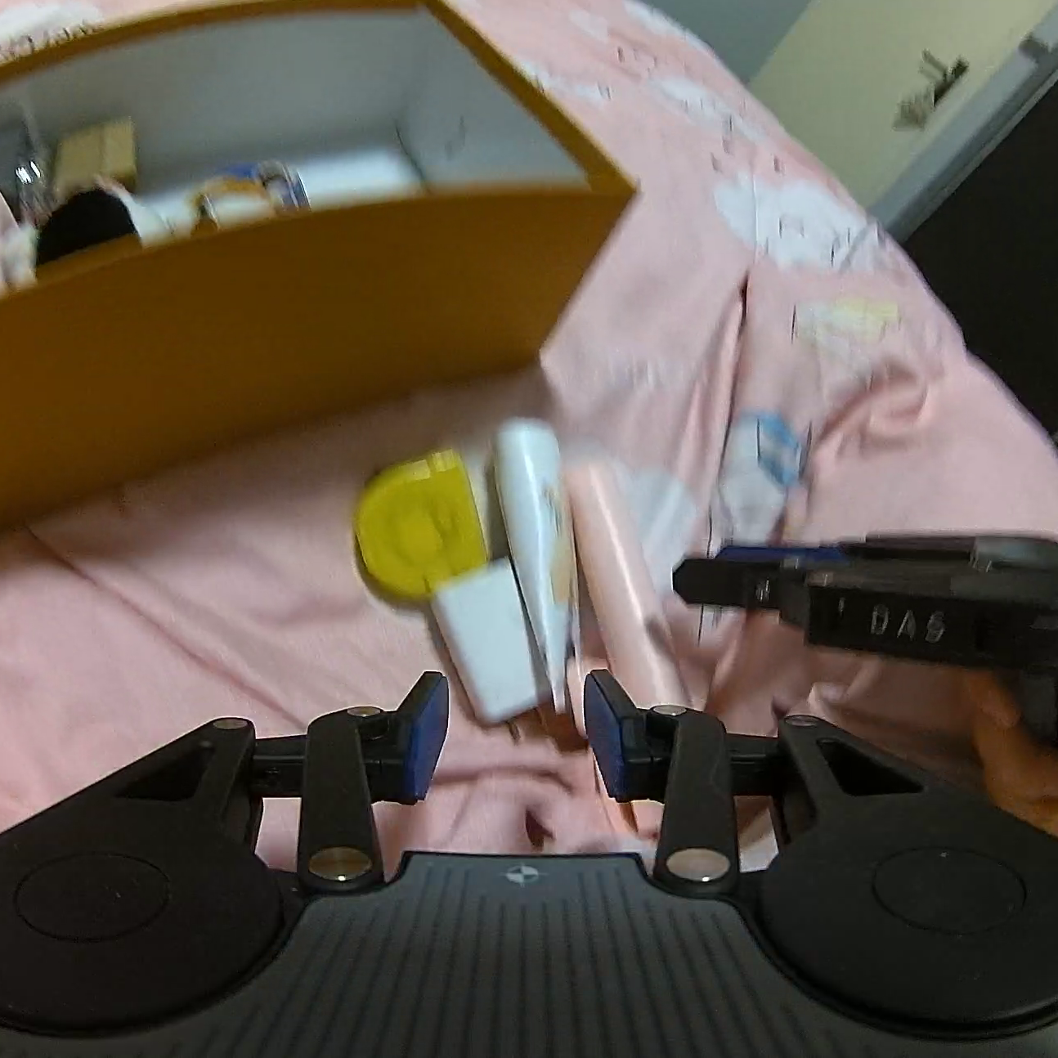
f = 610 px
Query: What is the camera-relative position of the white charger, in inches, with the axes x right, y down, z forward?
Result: (-0.5, 1.6, 9.2)
